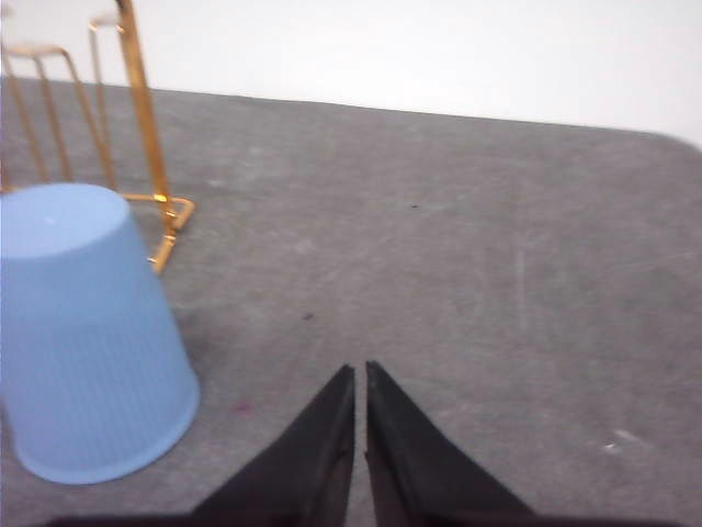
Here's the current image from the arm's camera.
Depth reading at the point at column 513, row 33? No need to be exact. 63 cm
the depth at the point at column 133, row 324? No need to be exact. 20 cm
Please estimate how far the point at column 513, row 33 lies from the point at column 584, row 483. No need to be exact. 57 cm
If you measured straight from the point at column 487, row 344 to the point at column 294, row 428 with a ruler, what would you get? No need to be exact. 23 cm
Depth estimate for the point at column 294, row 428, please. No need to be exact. 9 cm
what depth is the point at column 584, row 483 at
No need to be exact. 23 cm
